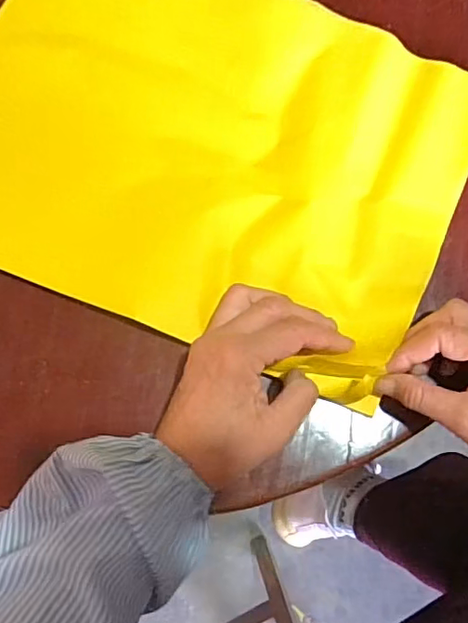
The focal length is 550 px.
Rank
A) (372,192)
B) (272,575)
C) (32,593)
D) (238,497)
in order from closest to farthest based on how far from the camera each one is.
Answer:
(32,593) → (238,497) → (372,192) → (272,575)

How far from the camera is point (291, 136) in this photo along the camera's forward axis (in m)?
0.41

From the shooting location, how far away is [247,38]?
42.7cm

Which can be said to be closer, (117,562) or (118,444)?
(117,562)

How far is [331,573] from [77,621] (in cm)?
65.5

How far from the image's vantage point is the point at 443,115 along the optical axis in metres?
0.41

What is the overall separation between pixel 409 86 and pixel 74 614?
1.332 ft

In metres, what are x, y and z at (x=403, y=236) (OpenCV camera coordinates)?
(0.121, -0.052, 0.387)

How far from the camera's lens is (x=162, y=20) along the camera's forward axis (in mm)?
435

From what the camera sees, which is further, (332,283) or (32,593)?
(332,283)

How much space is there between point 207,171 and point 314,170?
78 millimetres

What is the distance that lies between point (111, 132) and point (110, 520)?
0.28 m

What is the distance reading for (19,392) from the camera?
15.16 inches

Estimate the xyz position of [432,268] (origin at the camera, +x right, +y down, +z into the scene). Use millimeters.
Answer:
(141, -29, 382)

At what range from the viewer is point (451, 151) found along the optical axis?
40.7 centimetres

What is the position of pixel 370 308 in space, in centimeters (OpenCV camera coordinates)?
(9.6, -0.1, 37.8)

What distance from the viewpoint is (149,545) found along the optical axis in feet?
0.93

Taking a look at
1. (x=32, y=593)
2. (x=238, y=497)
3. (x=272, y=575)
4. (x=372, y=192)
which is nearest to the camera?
(x=32, y=593)

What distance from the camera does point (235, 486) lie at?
354 millimetres

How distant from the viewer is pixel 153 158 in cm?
42.0

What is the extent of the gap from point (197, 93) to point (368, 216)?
15.7cm

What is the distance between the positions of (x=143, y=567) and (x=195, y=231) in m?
0.23

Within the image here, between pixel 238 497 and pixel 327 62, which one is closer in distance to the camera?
pixel 238 497
